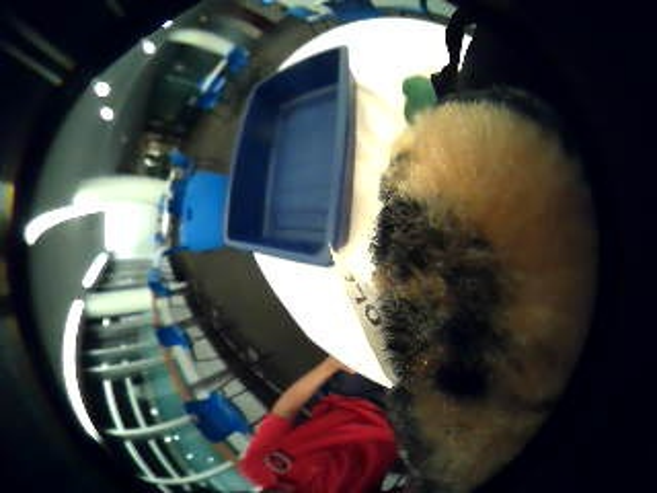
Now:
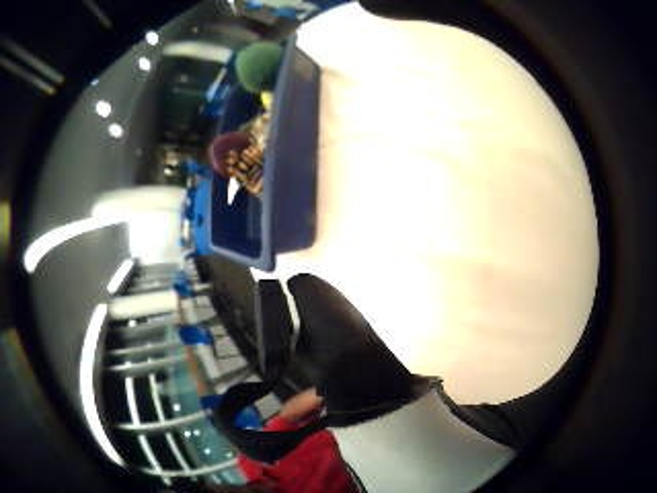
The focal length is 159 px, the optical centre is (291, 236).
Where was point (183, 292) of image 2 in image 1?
[158, 291]
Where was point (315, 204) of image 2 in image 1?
[350, 208]
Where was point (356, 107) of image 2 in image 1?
[391, 131]
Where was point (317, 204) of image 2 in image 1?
[351, 208]
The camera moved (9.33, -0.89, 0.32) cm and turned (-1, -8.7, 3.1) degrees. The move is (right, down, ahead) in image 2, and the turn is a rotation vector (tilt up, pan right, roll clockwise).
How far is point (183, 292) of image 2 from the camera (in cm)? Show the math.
In image 1: (158, 291)
Lens distortion: too large to triangulate
Depth by eye ≈ 248.4 cm
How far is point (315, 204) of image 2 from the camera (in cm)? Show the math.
In image 1: (350, 208)
Lens distortion: small
With the camera's turn undone = (350, 208) rotated by (1, 8.7, -3.1) degrees = (378, 199)
Parallax in x = 378 - 315 = 63 px
Pixels from centre = 378 - 291 = 87 px
Depth = (focal length · move right - pixels from centre · move ahead) / parallax = (159 · 9.33 - 87 · 0.32) / 63 = (1483.47 - 27.84) / 63 = 1455.63 / 63 = 23.1 cm
